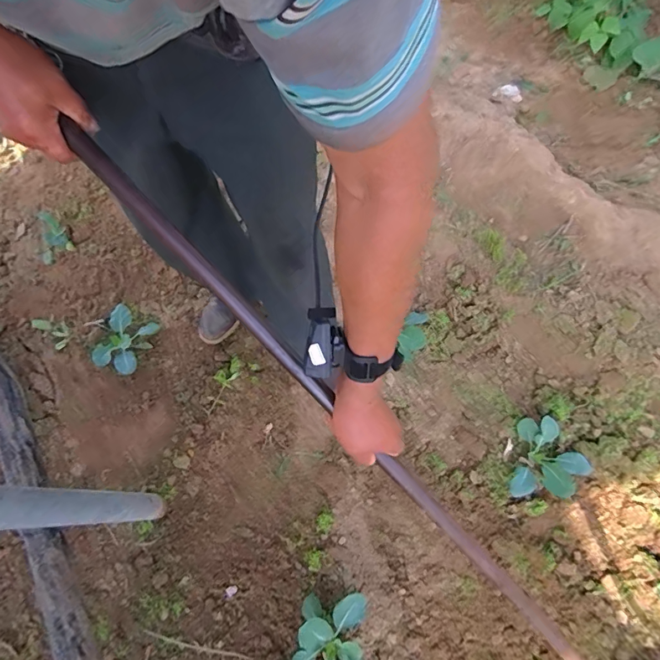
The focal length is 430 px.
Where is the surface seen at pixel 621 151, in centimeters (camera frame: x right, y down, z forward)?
(99.6, -61.0, 147.2)

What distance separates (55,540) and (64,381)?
41.2 centimetres

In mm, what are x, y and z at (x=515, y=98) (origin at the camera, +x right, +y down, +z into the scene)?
(703, -878, 1635)

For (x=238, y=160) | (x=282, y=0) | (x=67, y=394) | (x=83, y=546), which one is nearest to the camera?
(x=282, y=0)

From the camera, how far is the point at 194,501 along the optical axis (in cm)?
107.9

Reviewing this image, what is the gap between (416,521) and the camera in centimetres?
101.1

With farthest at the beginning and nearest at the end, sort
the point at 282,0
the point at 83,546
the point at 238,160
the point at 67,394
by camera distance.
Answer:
the point at 67,394
the point at 83,546
the point at 238,160
the point at 282,0

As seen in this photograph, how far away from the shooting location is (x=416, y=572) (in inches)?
38.80

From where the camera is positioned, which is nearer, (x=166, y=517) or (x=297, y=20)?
(x=297, y=20)

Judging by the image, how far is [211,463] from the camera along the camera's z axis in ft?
3.621

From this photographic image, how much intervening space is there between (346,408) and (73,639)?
35.06 inches

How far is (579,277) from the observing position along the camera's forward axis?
1176 millimetres

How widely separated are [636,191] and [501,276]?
23.70 inches

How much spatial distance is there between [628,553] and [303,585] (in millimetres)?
728

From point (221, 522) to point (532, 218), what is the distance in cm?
118.8

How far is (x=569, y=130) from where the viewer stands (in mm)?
1534

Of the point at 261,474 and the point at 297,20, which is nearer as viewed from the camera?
the point at 297,20

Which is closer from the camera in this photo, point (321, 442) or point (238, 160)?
point (238, 160)

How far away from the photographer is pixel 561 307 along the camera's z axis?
3.808ft

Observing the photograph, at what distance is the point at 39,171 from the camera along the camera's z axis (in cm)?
147.8

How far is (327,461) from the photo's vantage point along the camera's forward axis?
3.523 feet

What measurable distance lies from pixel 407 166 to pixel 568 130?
156.9 cm

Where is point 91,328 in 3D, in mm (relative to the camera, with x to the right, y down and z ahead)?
(-687, -6, 1241)
